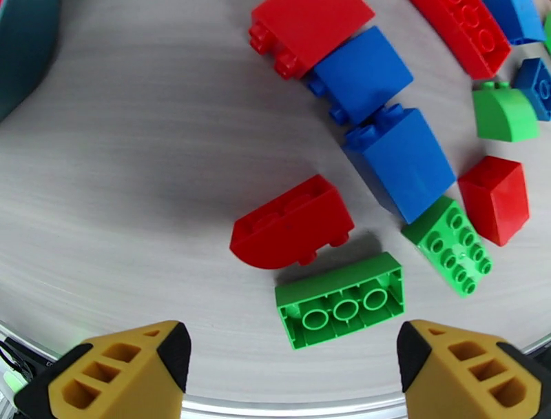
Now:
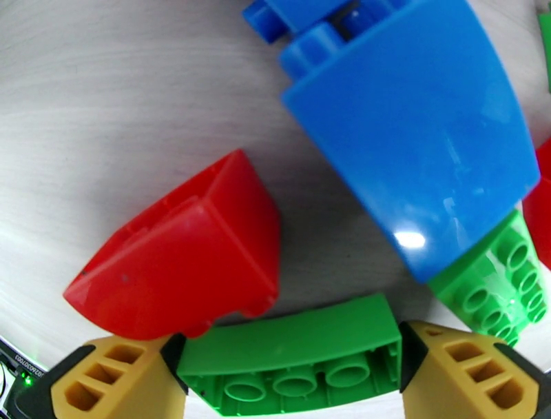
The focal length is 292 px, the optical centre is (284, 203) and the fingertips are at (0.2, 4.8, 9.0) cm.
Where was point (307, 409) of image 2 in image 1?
[352, 331]
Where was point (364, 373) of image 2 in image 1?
[384, 297]
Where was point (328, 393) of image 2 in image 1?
[363, 317]
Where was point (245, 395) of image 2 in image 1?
[314, 323]
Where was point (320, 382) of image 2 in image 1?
[360, 305]
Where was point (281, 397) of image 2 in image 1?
[334, 323]
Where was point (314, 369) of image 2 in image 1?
[357, 292]
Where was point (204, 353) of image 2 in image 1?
[295, 288]
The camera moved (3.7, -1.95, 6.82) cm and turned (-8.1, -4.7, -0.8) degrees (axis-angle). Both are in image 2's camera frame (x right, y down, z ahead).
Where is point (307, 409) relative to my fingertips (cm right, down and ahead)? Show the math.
Same point in image 1: (352, 331)
Lens distortion: too large to triangulate
Estimated depth ≈ 7.6 cm
Right of the camera ≈ 0.8 cm
Down from the camera ≈ 6.7 cm
Offset = (right, down, depth) - fingertips = (0.8, 6.7, 7.6) - (0.2, 4.8, 9.0) = (0.6, 1.9, -1.4) cm
Between the fingers? yes
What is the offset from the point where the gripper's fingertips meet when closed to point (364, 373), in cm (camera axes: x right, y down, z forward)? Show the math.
Same point in image 1: (384, 297)
Lens distortion: too large to triangulate
Estimated depth ≈ 7.4 cm
Right of the camera ≈ 2.4 cm
Down from the camera ≈ 5.1 cm
Offset = (right, down, depth) - fingertips = (2.4, 5.1, 7.4) - (0.2, 4.8, 9.0) = (2.2, 0.3, -1.6) cm
Between the fingers? maybe
